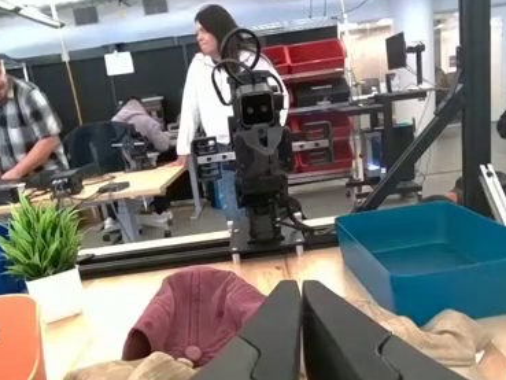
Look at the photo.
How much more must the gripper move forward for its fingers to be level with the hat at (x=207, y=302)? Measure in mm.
354

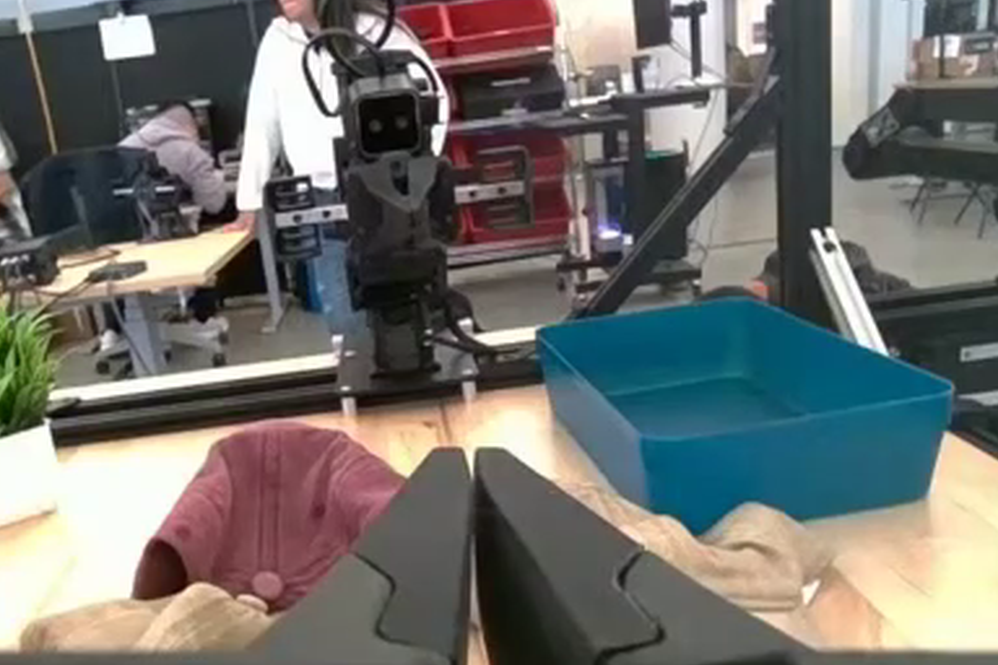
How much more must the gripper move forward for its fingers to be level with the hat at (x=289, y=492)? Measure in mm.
352

